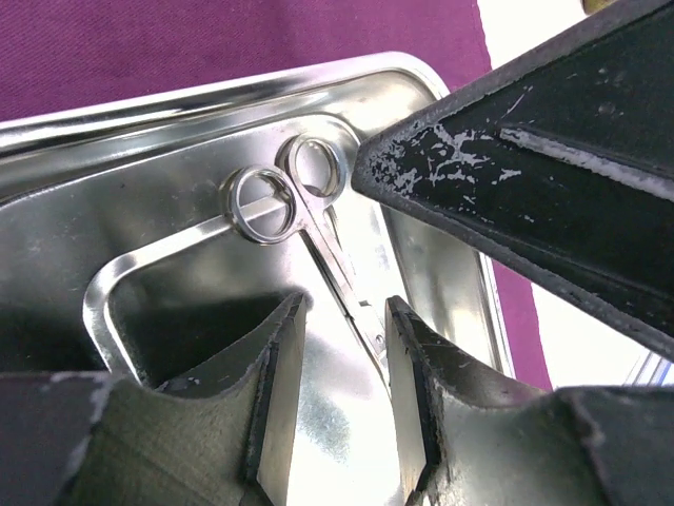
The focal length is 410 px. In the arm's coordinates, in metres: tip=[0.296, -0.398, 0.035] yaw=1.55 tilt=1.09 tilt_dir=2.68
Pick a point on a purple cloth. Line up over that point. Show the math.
Purple cloth: at (71, 53)
Going straight down, the gripper lands at: (315, 304)
Gap right in the picture ≈ -0.085 m
Gap up in the picture ≈ 0.071 m
Picture right, in the arm's axes = (cos(yaw), sin(yaw)) = (cos(1.55), sin(1.55)) = (0.021, 1.000)
Picture up, in the arm's axes = (-sin(yaw), cos(yaw)) = (-1.000, 0.021)
Move = gap right · picture right + gap up · picture up = -0.085 · (0.021, 1.000) + 0.071 · (-1.000, 0.021) = (-0.073, -0.084) m
Goal = tip + move = (0.296, -0.398) + (-0.073, -0.084) = (0.223, -0.482) m
Length of the move = √((-0.073)² + (-0.084)²) = 0.111 m
Lined up to begin with (within 0.02 m)? 0.111 ≥ 0.02, so no
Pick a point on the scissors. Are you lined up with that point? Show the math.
Scissors: at (305, 218)
Going straight down, the gripper lands at: (315, 304)
Gap right in the picture ≈ -0.009 m
Gap up in the picture ≈ 0.033 m
Picture right, in the arm's axes = (cos(yaw), sin(yaw)) = (cos(1.55), sin(1.55)) = (0.021, 1.000)
Picture up, in the arm's axes = (-sin(yaw), cos(yaw)) = (-1.000, 0.021)
Move = gap right · picture right + gap up · picture up = -0.009 · (0.021, 1.000) + 0.033 · (-1.000, 0.021) = (-0.033, -0.008) m
Goal = tip + move = (0.296, -0.398) + (-0.033, -0.008) = (0.263, -0.406) m
Length of the move = √((-0.033)² + (-0.008)²) = 0.034 m
Lined up (within 0.02 m)? 0.034 ≥ 0.02, so no
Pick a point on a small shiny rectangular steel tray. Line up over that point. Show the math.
Small shiny rectangular steel tray: at (106, 179)
Going straight down, the gripper lands at: (315, 304)
Gap right in the picture ≈ -0.076 m
Gap up in the picture ≈ 0.038 m
Picture right, in the arm's axes = (cos(yaw), sin(yaw)) = (cos(1.55), sin(1.55)) = (0.021, 1.000)
Picture up, in the arm's axes = (-sin(yaw), cos(yaw)) = (-1.000, 0.021)
Move = gap right · picture right + gap up · picture up = -0.076 · (0.021, 1.000) + 0.038 · (-1.000, 0.021) = (-0.040, -0.075) m
Goal = tip + move = (0.296, -0.398) + (-0.040, -0.075) = (0.256, -0.473) m
Length of the move = √((-0.040)² + (-0.075)²) = 0.085 m
Lined up to begin with (within 0.02 m)? 0.085 ≥ 0.02, so no
